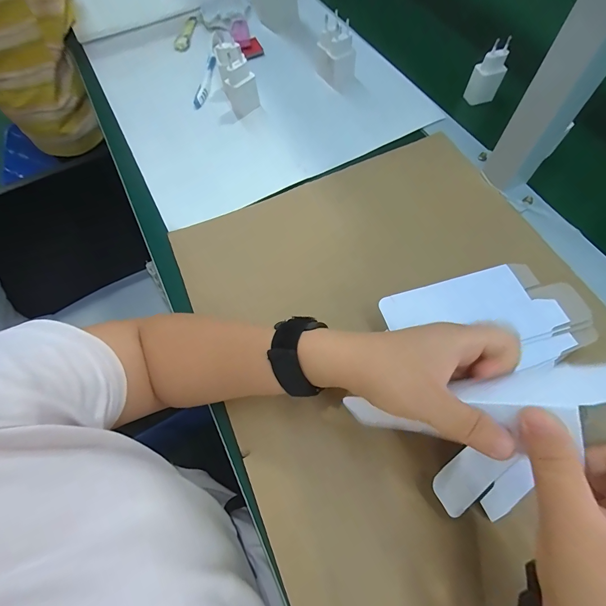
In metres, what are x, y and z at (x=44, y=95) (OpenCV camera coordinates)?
(-0.465, -0.374, 0.601)

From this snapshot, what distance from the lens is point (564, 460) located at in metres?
0.156

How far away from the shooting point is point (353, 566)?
0.892ft

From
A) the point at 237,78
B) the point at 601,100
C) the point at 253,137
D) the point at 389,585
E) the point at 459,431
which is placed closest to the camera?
the point at 459,431

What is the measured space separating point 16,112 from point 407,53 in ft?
5.087

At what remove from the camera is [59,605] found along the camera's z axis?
0.458ft

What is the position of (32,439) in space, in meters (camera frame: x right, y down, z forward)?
(-0.138, 0.069, 0.171)

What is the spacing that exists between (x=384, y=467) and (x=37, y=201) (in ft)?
2.405

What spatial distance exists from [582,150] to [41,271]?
114.4 cm

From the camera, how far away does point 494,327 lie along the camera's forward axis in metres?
0.204

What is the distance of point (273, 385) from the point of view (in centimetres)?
30.1

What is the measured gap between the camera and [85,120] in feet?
2.191

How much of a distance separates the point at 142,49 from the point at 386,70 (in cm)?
42.0

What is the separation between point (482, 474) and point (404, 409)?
131 millimetres

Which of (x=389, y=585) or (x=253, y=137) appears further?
(x=253, y=137)

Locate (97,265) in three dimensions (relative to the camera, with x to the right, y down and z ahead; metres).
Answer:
(-0.487, -0.089, 0.791)

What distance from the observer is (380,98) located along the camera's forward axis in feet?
1.846

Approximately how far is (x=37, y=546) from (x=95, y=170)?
2.134 ft

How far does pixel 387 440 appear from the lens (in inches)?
12.16

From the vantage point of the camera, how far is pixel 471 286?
31.1 cm

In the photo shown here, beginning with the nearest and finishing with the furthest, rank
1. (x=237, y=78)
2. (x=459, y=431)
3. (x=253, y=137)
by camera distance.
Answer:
1. (x=459, y=431)
2. (x=237, y=78)
3. (x=253, y=137)

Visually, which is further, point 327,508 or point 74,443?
point 327,508
